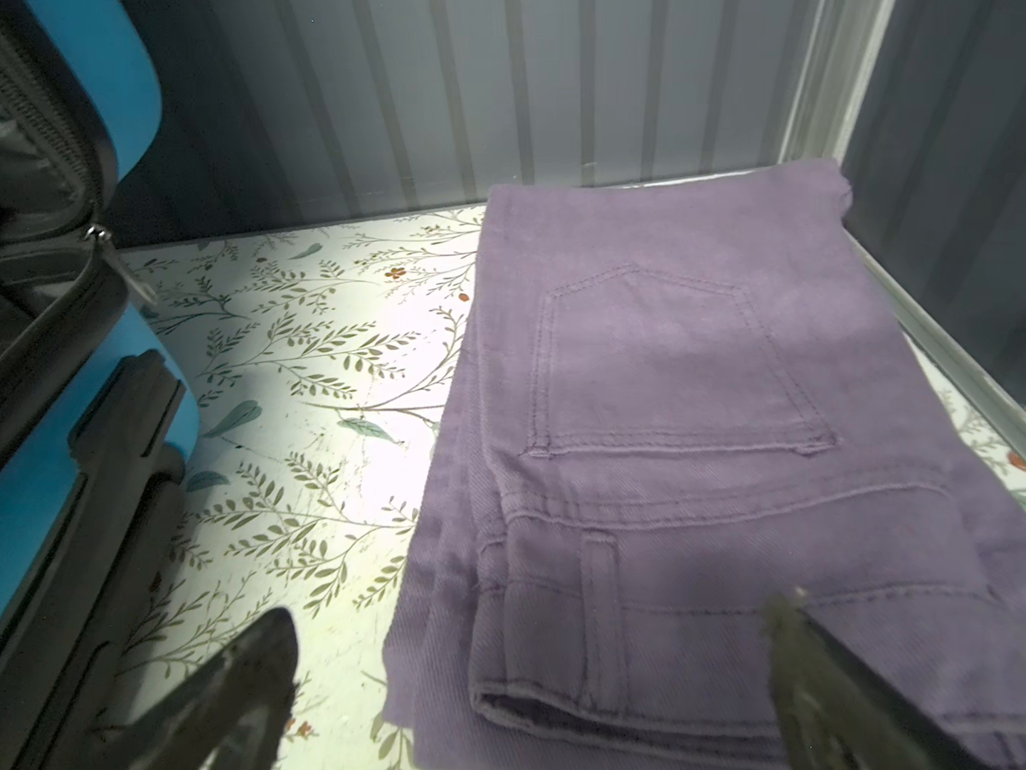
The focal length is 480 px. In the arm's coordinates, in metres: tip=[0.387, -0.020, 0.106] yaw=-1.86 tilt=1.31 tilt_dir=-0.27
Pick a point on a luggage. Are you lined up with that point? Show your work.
Luggage: at (35, 403)
Going straight down, the gripper lands at: (547, 732)
Error right in the image ≈ -0.161 m
Error up in the image ≈ 0.073 m
Image right, in the arm's axes = (cos(yaw), sin(yaw)) = (cos(-1.86), sin(-1.86)) = (-0.285, -0.958)
Image up, in the arm's axes = (-sin(yaw), cos(yaw)) = (0.958, -0.285)
Move = error right × image right + error up × image up = -0.161 × (-0.285, -0.958) + 0.073 × (0.958, -0.285) = (0.116, 0.133) m
Target = tip + move = (0.387, -0.020) + (0.116, 0.133) = (0.503, 0.113) m
Length of the move = √(0.116² + 0.133²) = 0.176 m
Lined up (within 0.02 m)? 0.176 ≥ 0.02, so no
